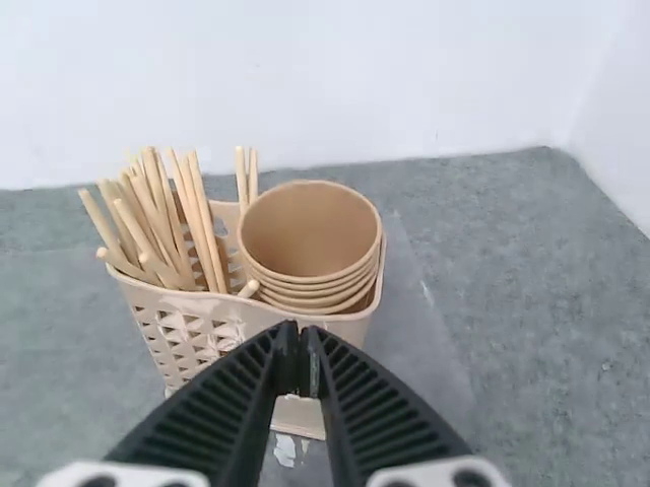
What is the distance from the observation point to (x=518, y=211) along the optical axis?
550mm

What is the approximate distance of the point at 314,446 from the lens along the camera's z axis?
344mm

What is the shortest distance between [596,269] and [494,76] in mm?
256

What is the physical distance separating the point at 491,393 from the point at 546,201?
28.7 centimetres

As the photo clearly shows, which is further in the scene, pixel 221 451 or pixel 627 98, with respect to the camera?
pixel 627 98

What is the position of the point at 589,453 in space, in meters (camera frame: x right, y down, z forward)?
(0.197, 0.162, 0.355)

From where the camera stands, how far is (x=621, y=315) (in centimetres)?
45.1

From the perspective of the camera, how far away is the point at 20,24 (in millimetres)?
407

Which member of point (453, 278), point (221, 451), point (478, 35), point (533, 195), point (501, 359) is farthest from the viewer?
point (533, 195)

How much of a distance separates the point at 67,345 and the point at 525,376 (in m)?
0.389

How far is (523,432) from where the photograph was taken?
0.363 m

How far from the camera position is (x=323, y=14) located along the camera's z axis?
0.463 m

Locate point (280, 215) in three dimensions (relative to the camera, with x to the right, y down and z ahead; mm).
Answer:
(-31, -17, 267)

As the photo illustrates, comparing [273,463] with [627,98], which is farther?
[627,98]

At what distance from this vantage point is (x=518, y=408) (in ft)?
1.235

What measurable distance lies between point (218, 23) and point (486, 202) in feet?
1.170

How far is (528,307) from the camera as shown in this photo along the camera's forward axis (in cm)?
44.9

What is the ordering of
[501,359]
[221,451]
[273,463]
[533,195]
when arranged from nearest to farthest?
1. [221,451]
2. [273,463]
3. [501,359]
4. [533,195]

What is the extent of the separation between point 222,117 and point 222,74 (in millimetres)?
50

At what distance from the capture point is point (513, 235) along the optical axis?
0.519 metres

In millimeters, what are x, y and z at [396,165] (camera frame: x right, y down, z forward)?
(81, -102, 597)

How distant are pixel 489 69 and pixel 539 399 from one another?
14.93 inches

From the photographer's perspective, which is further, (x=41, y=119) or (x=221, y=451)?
(x=41, y=119)
